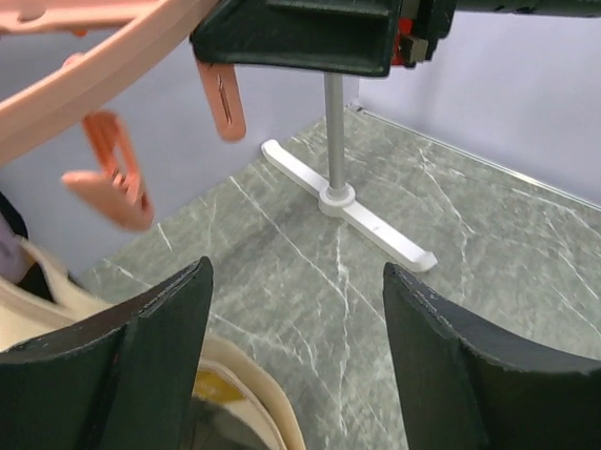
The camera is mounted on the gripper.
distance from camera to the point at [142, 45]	14.1 centimeters
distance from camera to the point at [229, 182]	70.6 centimeters
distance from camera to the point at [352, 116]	86.2 centimeters
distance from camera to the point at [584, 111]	64.8 centimeters
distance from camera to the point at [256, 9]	16.1 centimeters
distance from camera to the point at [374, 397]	44.5 centimeters
